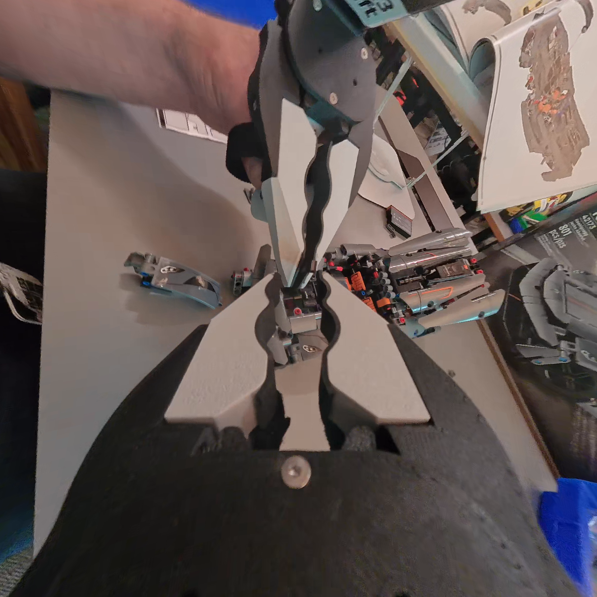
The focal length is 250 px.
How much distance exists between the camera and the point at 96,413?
6.34 inches

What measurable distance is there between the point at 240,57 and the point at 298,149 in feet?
0.25

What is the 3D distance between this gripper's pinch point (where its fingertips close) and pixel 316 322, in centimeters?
7.9

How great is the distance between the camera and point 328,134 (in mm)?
171

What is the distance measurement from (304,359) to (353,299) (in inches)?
4.61

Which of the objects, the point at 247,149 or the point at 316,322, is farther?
the point at 316,322

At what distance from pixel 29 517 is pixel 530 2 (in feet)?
2.70

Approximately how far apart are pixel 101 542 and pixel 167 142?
331mm

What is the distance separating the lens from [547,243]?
0.41 m

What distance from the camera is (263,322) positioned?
97 millimetres

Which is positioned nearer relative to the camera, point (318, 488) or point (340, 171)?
point (318, 488)

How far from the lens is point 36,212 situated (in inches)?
13.50

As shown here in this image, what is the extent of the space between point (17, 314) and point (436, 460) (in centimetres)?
37.6

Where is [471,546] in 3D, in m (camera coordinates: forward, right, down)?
(0.041, 0.028, 0.040)

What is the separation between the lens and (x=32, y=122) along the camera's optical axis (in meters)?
0.59

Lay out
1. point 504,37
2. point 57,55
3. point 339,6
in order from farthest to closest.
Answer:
point 504,37 > point 57,55 > point 339,6

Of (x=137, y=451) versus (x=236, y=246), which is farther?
(x=236, y=246)

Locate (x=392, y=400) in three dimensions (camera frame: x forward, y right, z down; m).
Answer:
(0.067, 0.025, 0.027)

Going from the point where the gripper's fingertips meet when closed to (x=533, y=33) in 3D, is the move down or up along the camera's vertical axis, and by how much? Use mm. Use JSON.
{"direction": "up", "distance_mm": 293}

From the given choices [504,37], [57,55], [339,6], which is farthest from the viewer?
[504,37]

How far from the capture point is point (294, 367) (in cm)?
24.4

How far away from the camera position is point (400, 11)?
13.1 centimetres

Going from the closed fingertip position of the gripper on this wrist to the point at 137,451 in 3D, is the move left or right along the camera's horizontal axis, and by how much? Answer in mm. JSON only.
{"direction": "left", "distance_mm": 36}

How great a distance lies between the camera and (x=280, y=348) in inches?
8.20

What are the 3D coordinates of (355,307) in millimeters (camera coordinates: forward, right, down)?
(103, 23, 4)

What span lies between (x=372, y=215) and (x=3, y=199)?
0.52 metres

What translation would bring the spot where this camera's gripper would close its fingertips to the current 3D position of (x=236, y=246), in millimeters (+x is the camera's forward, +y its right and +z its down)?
(113, -66, -40)
